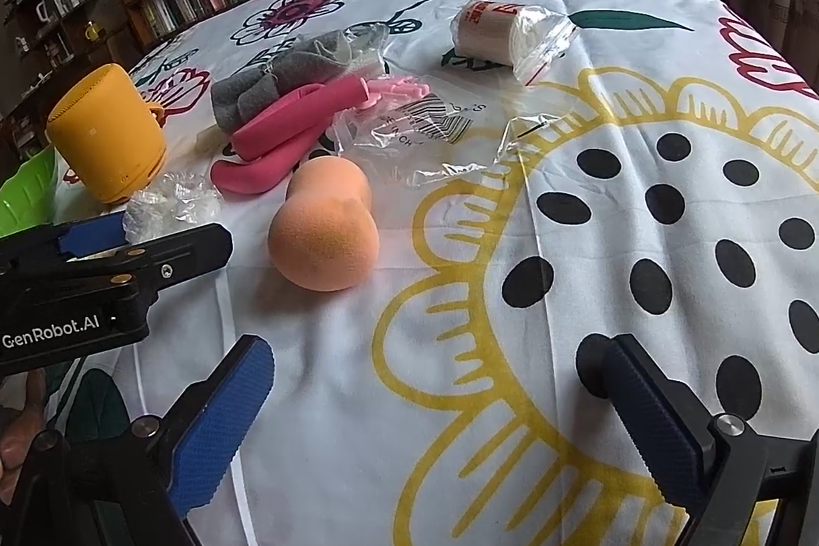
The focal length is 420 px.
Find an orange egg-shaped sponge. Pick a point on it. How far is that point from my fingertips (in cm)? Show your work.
Where the fingertips would meet: pixel (444, 333), depth ≈ 12.9 cm
Orange egg-shaped sponge: pixel (323, 235), depth ≈ 13.0 cm
Forward = object depth - fingertip depth = 13.0 - 12.9 = 0.1 cm
Right of the fingertips ≈ -3.9 cm
Down from the fingertips ≈ -3.1 cm
Distance = √(forward² + right² + down²) = √(0.1² + (-3.9)² + (-3.1)²) = 5.0 cm
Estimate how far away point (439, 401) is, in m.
0.116
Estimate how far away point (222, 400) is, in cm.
8.2
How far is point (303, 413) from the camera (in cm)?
11.9
